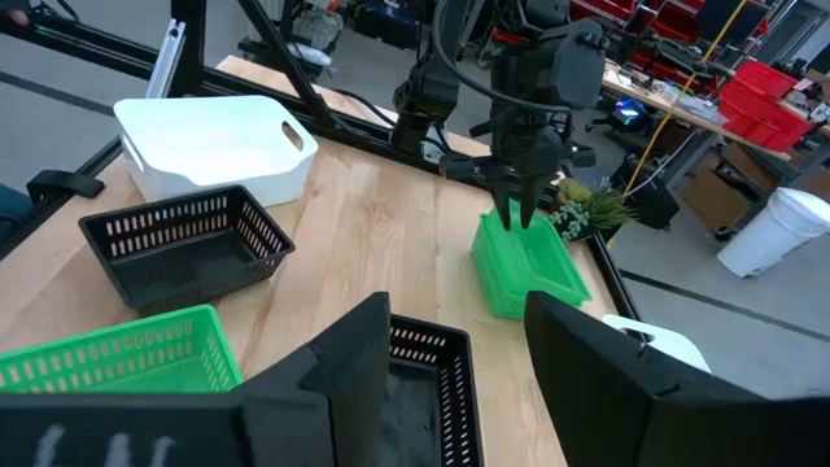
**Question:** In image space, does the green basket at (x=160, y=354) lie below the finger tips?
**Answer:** Yes

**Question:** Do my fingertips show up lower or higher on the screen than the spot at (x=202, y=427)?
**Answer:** Higher

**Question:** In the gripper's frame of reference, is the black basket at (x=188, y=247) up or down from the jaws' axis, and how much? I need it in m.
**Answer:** down 0.109

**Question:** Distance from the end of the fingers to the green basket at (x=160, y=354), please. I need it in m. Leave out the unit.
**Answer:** 0.323

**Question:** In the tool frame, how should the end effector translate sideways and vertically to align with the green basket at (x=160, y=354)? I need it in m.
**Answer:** left 0.218, then down 0.151

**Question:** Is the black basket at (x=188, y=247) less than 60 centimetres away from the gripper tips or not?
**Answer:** Yes

